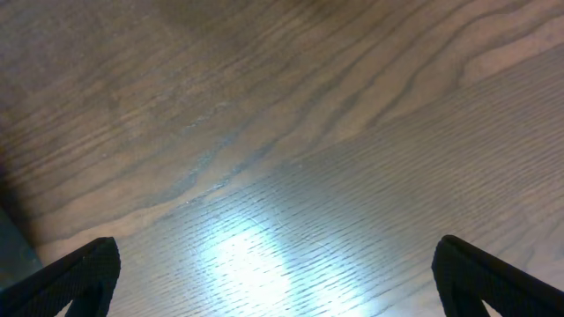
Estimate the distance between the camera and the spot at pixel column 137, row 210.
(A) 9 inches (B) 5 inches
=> A
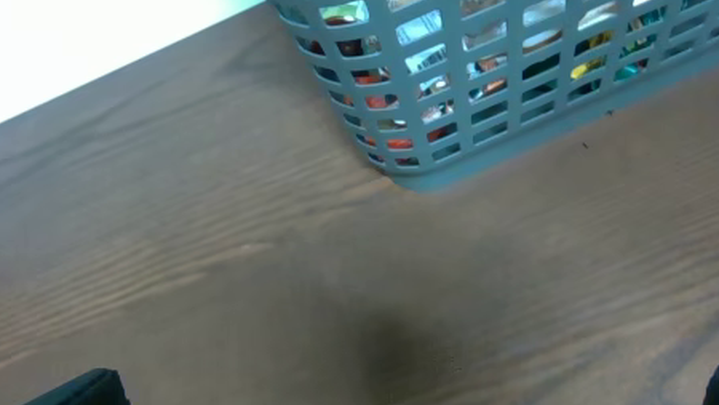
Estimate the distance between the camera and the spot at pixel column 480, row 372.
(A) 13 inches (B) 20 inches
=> A
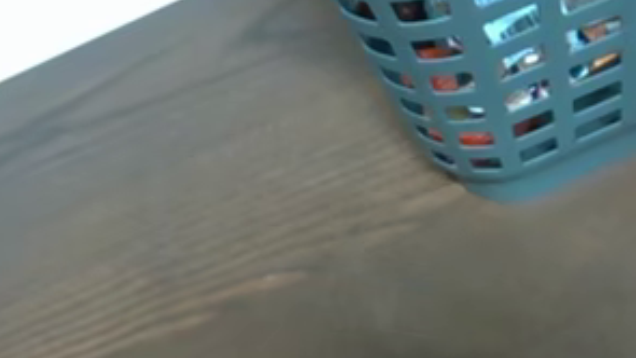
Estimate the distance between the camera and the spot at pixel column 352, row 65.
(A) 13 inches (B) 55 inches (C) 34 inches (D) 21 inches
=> D
